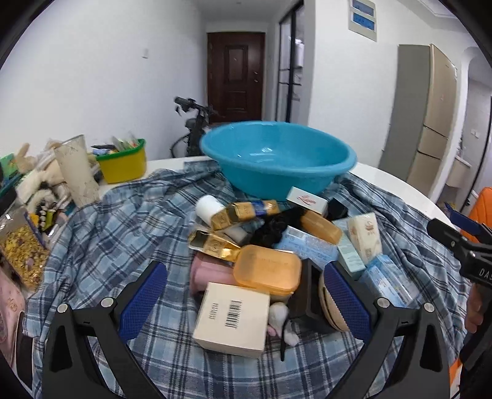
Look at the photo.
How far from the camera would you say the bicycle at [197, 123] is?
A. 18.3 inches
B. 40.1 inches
B.
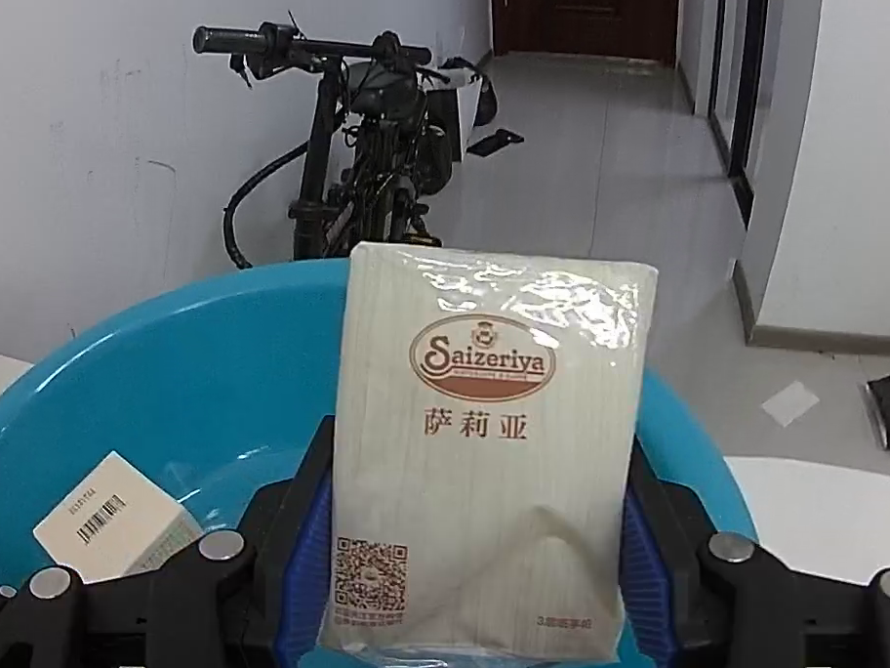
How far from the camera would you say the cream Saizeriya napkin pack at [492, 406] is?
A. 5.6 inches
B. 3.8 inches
B.
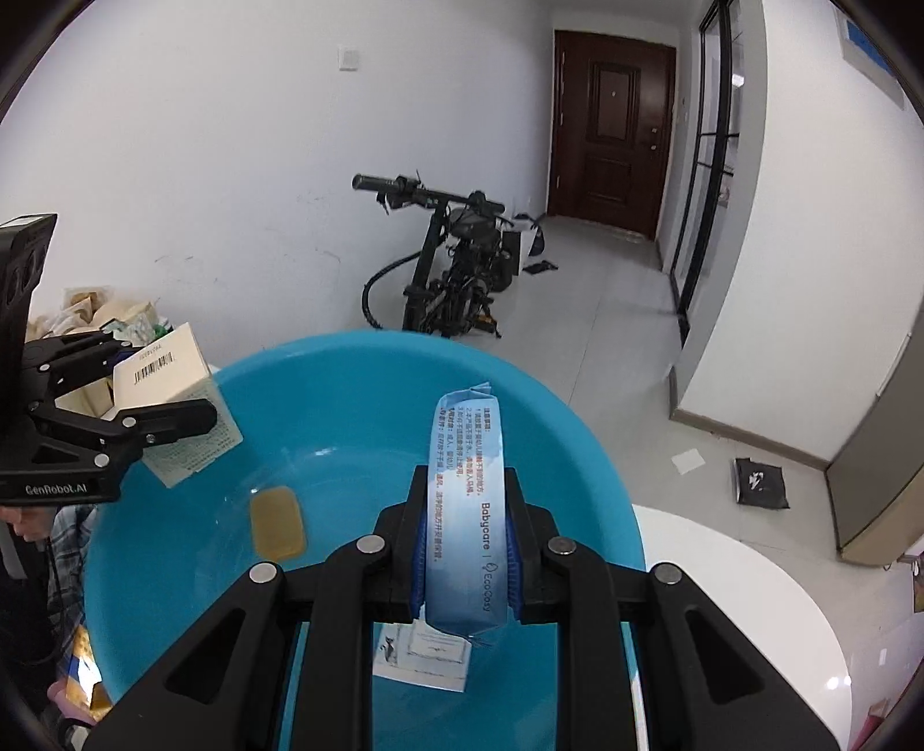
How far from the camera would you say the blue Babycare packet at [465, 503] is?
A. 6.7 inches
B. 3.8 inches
B.
